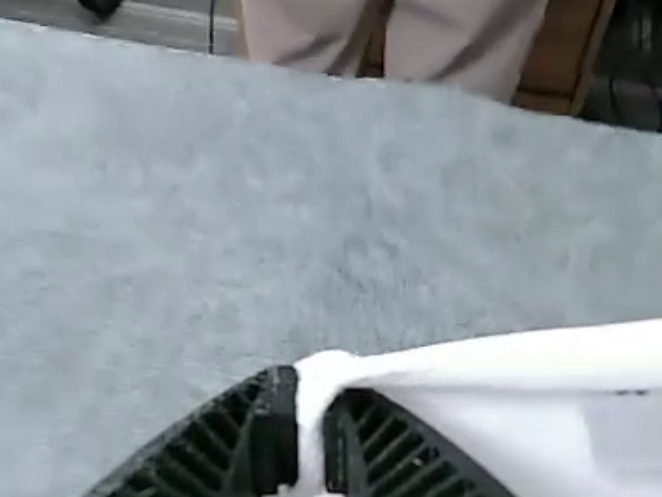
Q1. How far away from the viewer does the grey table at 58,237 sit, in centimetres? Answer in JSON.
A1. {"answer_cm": 43.9}

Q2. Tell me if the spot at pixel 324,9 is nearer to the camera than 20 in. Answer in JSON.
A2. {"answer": false}

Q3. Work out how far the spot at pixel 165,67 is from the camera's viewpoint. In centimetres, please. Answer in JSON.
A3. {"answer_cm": 54.5}

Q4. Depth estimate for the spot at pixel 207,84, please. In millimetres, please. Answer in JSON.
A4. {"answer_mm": 533}

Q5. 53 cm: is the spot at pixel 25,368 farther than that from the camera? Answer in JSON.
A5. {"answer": false}

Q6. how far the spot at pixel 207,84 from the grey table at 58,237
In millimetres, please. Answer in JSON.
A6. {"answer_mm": 155}

